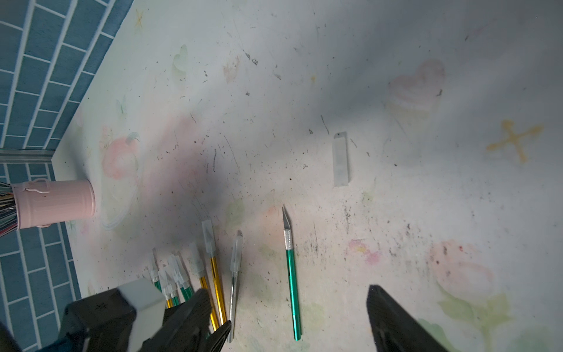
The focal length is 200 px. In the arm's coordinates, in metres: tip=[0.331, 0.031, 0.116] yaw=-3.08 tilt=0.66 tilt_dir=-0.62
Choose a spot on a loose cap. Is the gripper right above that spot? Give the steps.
Loose cap: pixel (341, 161)
Spot straight below the gripper: (344, 233)
Error right in the picture ≈ -0.002 m
Error up in the picture ≈ 0.062 m
Picture right, in the arm's axes = (cos(yaw), sin(yaw)) = (cos(-3.08), sin(-3.08)) = (-0.998, -0.062)
Picture up, in the arm's axes = (-sin(yaw), cos(yaw)) = (0.062, -0.998)
Move = error right × picture right + error up × picture up = -0.002 × (-0.998, -0.062) + 0.062 × (0.062, -0.998) = (0.006, -0.062) m
New position = tip + move = (0.331, 0.031) + (0.006, -0.062) = (0.337, -0.031) m
Distance to move = √(0.006² + (-0.062)²) = 0.062 m
Lined up (within 0.02 m)? 0.062 ≥ 0.02, so no
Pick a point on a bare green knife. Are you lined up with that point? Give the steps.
Bare green knife: pixel (291, 274)
Spot straight below the gripper: (344, 233)
Error right in the picture ≈ -0.054 m
Error up in the picture ≈ -0.051 m
Picture right, in the arm's axes = (cos(yaw), sin(yaw)) = (cos(-3.08), sin(-3.08)) = (-0.998, -0.062)
Picture up, in the arm's axes = (-sin(yaw), cos(yaw)) = (0.062, -0.998)
Move = error right × picture right + error up × picture up = -0.054 × (-0.998, -0.062) + (-0.051) × (0.062, -0.998) = (0.051, 0.054) m
New position = tip + move = (0.331, 0.031) + (0.051, 0.054) = (0.382, 0.085) m
Distance to move = √(0.051² + 0.054²) = 0.074 m
Lined up (within 0.02 m)? 0.074 ≥ 0.02, so no
